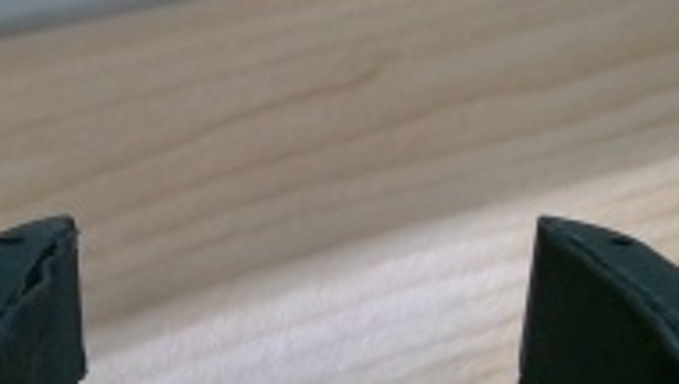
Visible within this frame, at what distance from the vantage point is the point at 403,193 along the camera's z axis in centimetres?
17.0

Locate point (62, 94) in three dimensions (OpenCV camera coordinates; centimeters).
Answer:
(-6.2, -2.2, 16.8)

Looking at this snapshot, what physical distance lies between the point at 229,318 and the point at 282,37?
81 millimetres

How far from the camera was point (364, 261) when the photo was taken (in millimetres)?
156

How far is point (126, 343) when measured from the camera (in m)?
0.134

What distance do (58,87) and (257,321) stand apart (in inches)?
2.88

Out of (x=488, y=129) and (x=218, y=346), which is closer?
(x=218, y=346)

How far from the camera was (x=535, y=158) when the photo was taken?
18.4cm

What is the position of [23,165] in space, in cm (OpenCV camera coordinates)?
(-6.6, -0.6, 15.4)

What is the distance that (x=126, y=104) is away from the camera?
0.170m

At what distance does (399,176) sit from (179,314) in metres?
0.060

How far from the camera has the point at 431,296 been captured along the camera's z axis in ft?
0.506

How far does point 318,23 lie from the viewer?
200mm

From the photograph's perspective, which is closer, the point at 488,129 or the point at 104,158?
the point at 104,158

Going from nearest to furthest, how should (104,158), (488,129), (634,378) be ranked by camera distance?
(634,378)
(104,158)
(488,129)

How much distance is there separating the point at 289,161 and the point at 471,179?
0.132 ft

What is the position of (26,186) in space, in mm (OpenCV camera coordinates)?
(-64, -1, 150)

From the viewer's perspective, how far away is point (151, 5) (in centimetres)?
19.1

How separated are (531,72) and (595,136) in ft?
0.077

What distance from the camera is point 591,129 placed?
19.4 centimetres

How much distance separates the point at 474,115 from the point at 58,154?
0.316 feet

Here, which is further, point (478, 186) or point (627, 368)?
point (478, 186)

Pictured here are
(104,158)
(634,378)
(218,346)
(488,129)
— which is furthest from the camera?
(488,129)
